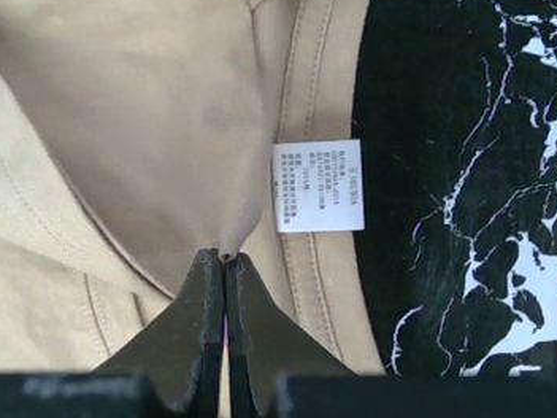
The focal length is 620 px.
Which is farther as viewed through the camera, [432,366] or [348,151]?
[432,366]

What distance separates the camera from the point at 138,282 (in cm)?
19.9

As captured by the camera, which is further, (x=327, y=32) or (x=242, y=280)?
(x=327, y=32)

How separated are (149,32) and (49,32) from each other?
0.03 metres

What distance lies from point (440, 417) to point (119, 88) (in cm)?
18.8

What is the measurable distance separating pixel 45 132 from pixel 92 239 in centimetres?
4.2

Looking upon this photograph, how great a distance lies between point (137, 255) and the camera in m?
0.20

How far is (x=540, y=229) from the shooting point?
218 mm

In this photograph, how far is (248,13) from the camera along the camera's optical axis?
0.640ft

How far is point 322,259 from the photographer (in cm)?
21.2

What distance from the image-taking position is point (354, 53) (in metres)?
0.20

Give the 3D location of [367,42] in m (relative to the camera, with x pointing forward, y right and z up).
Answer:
(0.213, 0.030, 0.057)

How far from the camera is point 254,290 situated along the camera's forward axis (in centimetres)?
11.8

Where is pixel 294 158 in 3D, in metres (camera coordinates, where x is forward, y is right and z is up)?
(0.201, 0.005, 0.016)

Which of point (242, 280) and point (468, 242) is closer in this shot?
point (242, 280)

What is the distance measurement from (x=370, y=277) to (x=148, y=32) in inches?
4.47

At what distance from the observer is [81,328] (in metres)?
0.23

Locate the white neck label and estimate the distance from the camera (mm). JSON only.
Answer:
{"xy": [316, 186], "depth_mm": 203}
